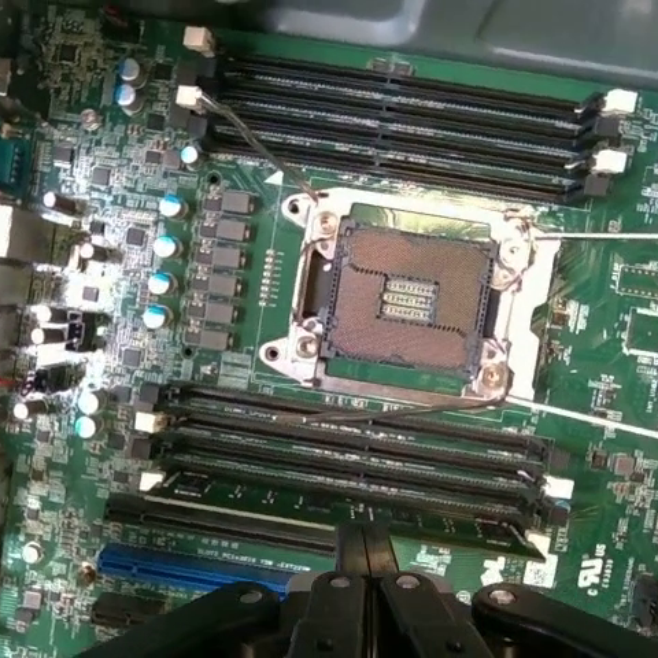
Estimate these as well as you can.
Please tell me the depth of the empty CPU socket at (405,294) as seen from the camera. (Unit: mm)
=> That's 205 mm.
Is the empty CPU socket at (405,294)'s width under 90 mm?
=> Yes.
